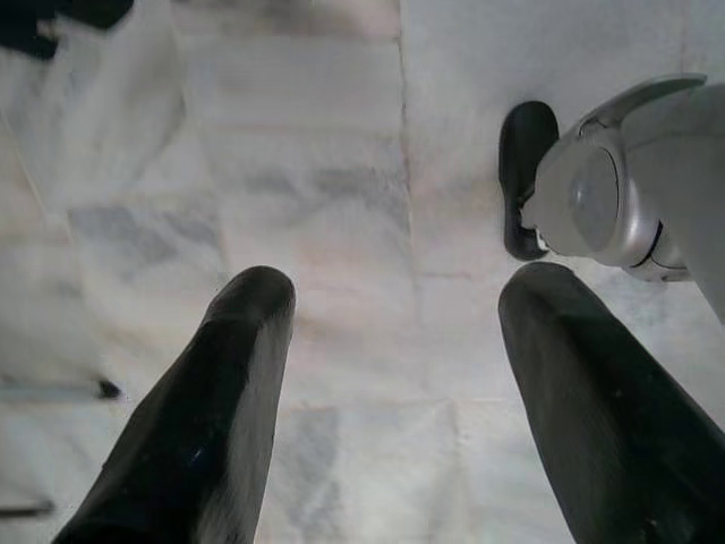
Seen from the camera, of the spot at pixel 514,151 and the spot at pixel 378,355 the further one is the spot at pixel 378,355.
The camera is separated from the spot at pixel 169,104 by 24.3 inches.
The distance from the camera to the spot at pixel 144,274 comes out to 27.2 inches.
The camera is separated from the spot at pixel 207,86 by 23.7 inches.
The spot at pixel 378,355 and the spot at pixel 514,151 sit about 12.8 inches from each other.
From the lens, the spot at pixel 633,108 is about 8.9 inches away.
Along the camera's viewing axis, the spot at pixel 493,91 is 21.5 inches out.
